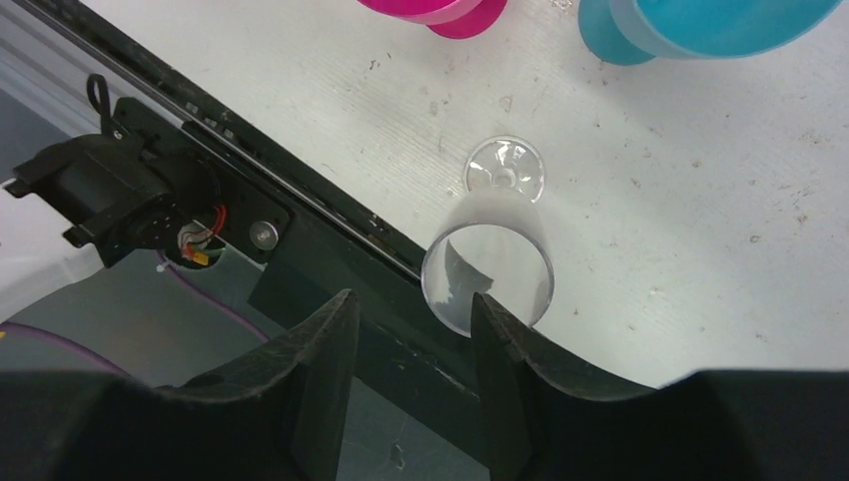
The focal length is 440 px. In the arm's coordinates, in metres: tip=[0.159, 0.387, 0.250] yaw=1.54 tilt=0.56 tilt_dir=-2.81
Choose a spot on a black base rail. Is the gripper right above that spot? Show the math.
Black base rail: pixel (329, 230)
Going straight down, the gripper lands at: (430, 258)
Error right in the image ≈ -0.138 m
Error up in the image ≈ -0.070 m (as if seen from straight overhead; perspective puts the point's pixel above the landing spot)
Image right, in the arm's axes = (cos(yaw), sin(yaw)) = (cos(1.54), sin(1.54)) = (0.031, 1.000)
Image up, in the arm's axes = (-sin(yaw), cos(yaw)) = (-1.000, 0.031)
Move = error right · image right + error up · image up = -0.138 · (0.031, 1.000) + (-0.070) · (-1.000, 0.031) = (0.066, -0.140) m
New position = tip + move = (0.159, 0.387) + (0.066, -0.140) = (0.225, 0.247) m
Length of the move = √(0.066² + (-0.140)²) = 0.155 m
Lined up (within 0.02 m)? 0.155 ≥ 0.02, so no
